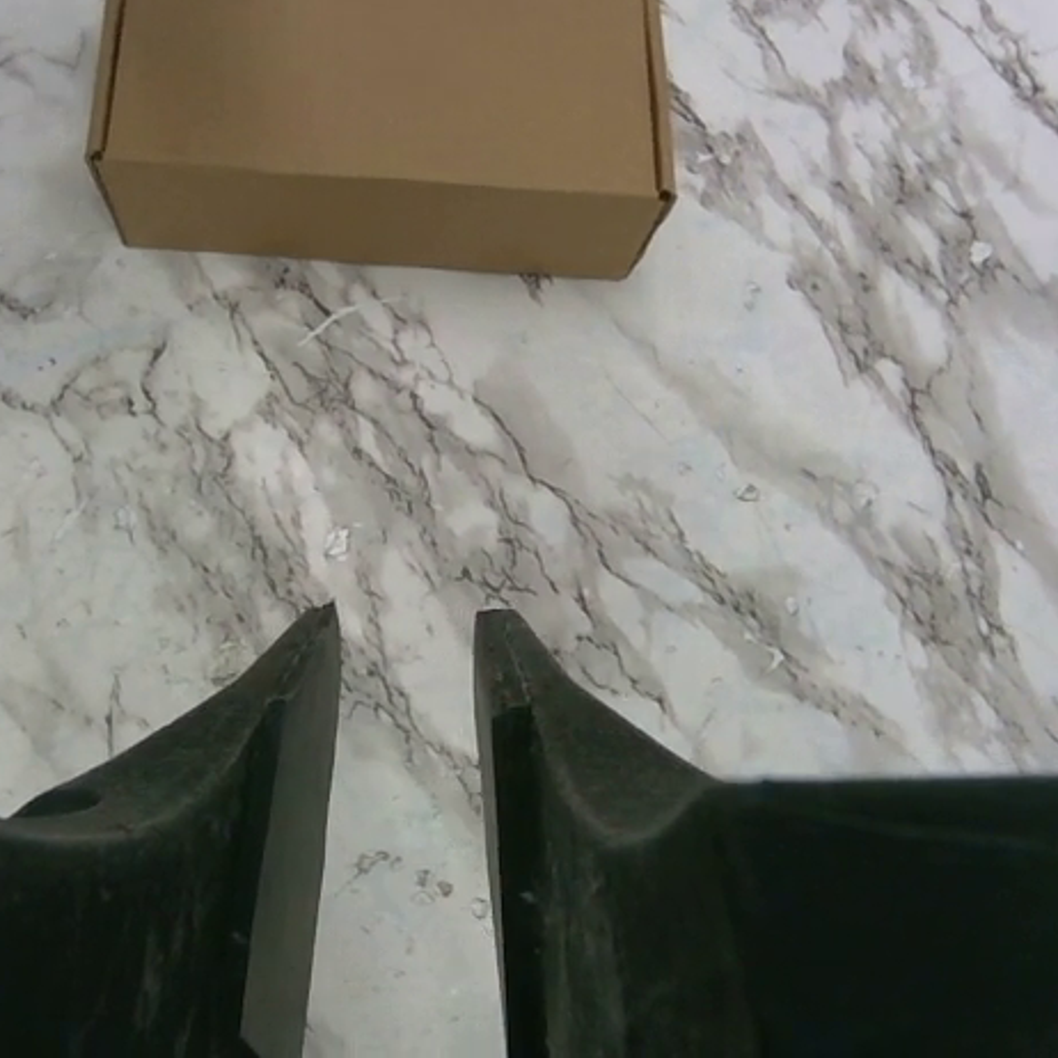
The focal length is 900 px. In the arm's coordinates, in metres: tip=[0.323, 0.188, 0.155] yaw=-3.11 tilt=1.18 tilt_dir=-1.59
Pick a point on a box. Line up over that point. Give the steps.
Box: at (440, 113)
Going straight down, the gripper lands at: (363, 703)
Gap right in the picture: about 0.019 m
Gap up in the picture: about 0.179 m
Picture right, in the arm's axes = (cos(yaw), sin(yaw)) = (cos(-3.11), sin(-3.11)) = (-1.000, -0.032)
Picture up, in the arm's axes = (-sin(yaw), cos(yaw)) = (0.032, -1.000)
Move = gap right * picture right + gap up * picture up = 0.019 * (-1.000, -0.032) + 0.179 * (0.032, -1.000) = (-0.013, -0.180) m
Goal = tip + move = (0.323, 0.188) + (-0.013, -0.180) = (0.310, 0.008) m
Length of the move = sqrt((-0.013)^2 + (-0.180)^2) = 0.180 m
Lined up before the move (within 0.02 m)? 0.180 >= 0.02, so no
